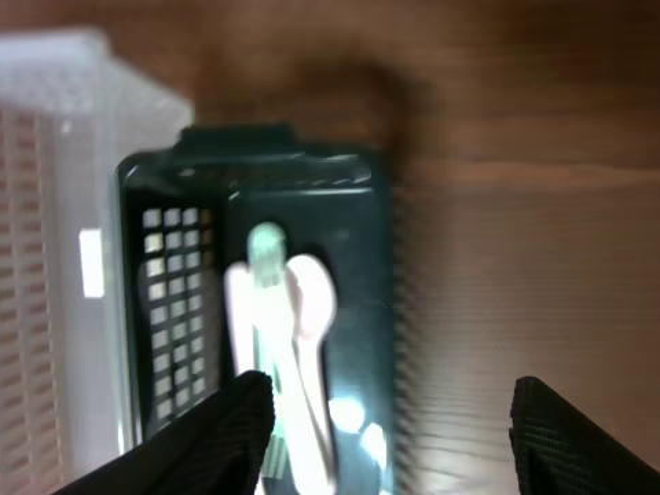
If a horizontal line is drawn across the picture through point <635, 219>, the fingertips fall below it.
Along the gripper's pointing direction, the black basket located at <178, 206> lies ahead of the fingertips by 15.5 centimetres.
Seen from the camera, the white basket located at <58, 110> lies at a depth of 29.6 centimetres.
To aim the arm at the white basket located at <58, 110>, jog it 22.3 centimetres to the left and 3.1 centimetres up.
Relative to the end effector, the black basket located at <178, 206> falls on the left.
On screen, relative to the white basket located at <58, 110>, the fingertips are lower.
